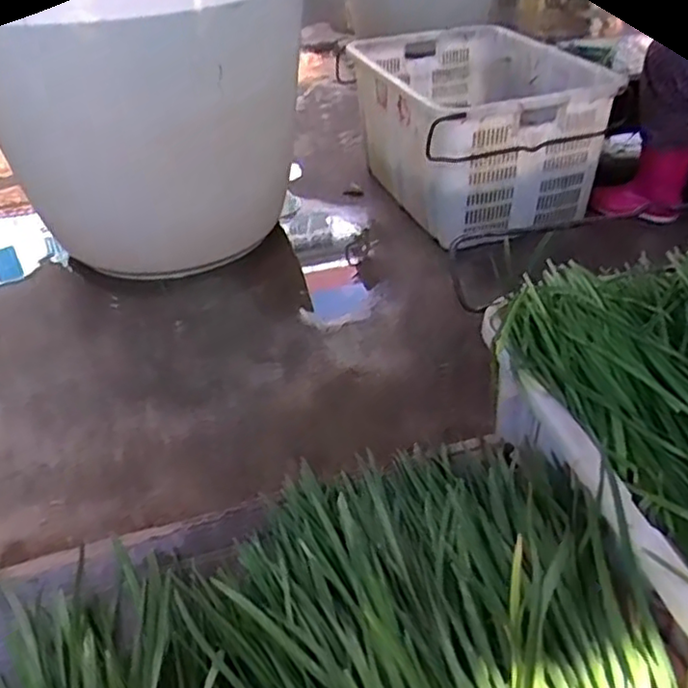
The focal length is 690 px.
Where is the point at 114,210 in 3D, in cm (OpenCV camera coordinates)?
(-52.0, -30.2, 156.3)

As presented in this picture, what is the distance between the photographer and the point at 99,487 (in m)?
1.122

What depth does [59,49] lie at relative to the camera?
1350 mm

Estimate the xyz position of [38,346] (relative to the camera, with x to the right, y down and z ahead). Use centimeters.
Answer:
(-64.1, 0.5, 144.7)

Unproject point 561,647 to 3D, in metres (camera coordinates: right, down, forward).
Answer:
(0.162, 0.226, 0.516)

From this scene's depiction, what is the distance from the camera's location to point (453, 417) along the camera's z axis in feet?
3.874

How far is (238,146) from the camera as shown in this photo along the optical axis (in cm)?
145.7

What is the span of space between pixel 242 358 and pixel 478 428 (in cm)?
49.1

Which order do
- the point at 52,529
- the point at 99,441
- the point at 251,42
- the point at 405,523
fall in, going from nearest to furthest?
the point at 405,523 < the point at 52,529 < the point at 99,441 < the point at 251,42

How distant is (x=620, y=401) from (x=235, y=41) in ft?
3.422

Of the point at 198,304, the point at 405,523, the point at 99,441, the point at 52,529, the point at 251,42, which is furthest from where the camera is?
the point at 198,304

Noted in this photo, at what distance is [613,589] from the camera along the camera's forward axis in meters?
0.565

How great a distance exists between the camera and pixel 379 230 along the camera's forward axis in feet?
6.023

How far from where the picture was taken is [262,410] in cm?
122.7

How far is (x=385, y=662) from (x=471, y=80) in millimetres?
1810

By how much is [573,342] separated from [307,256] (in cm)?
125.1

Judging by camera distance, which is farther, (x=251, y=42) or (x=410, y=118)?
(x=410, y=118)

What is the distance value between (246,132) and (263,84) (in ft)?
0.337

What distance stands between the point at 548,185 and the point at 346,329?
55.7 cm

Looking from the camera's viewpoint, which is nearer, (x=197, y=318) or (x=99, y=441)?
(x=99, y=441)

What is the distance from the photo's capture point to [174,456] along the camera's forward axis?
1.162m

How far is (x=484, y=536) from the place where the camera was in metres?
0.613
